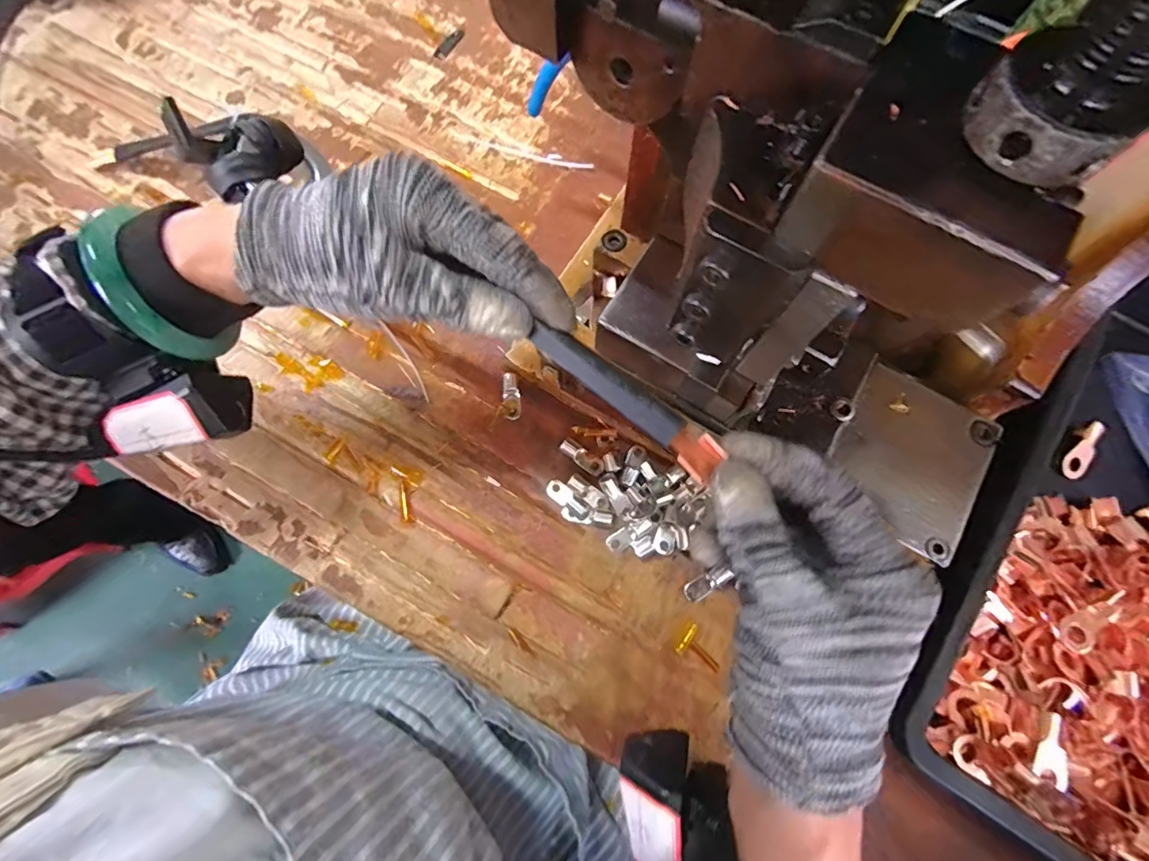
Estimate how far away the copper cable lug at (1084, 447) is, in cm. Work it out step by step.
Edge pixels: (1095, 421), (1068, 479)
Physical size ≈ 4.3 cm
Size in pixels = √((1095 − 1068)² + (479 − 421)²) = 64 px
Focal length ≈ 500 px
Depth = focal length × physical size / size in pixels = 500 × 4.3 / 64 = 33.6 cm
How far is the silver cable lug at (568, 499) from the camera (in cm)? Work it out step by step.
Edge pixels: (548, 482), (588, 522)
Physical size ≈ 3.8 cm
Size in pixels = √((588 − 548)² + (522 − 482)²) = 57 px
Depth = focal length × physical size / size in pixels = 500 × 3.8 / 57 = 33.3 cm
